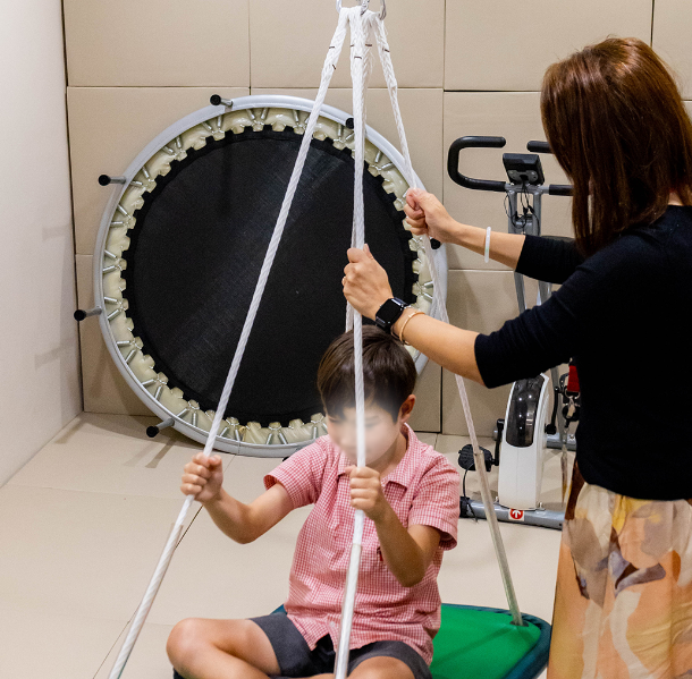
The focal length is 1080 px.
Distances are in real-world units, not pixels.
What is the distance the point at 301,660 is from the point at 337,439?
0.42 m

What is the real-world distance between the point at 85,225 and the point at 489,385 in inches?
112

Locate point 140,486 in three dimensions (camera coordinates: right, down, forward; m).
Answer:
(-0.68, 0.48, 3.49)

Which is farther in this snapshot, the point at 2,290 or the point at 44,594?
the point at 2,290

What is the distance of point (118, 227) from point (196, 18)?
77 centimetres

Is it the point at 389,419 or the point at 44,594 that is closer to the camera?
the point at 389,419

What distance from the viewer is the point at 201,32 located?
379 centimetres

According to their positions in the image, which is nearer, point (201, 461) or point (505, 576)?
point (201, 461)

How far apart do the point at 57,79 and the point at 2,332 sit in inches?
38.8

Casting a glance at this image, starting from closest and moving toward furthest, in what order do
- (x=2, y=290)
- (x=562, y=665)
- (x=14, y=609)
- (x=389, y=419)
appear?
(x=562, y=665) < (x=389, y=419) < (x=14, y=609) < (x=2, y=290)

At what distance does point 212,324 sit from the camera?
3733mm

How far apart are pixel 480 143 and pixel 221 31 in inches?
47.1

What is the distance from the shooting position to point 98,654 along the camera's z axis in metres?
2.52

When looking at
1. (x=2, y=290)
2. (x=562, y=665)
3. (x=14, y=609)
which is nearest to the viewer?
(x=562, y=665)

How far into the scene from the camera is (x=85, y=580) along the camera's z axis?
9.42ft

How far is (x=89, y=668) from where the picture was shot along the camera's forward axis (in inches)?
97.1

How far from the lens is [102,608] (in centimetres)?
273

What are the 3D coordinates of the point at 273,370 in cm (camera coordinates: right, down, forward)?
(-25, 11, 370)

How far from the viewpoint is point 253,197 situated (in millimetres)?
3680

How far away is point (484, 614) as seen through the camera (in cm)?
237

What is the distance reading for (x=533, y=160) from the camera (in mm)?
3072

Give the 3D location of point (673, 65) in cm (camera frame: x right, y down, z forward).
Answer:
(105, -88, 353)

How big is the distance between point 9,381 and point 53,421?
42 cm
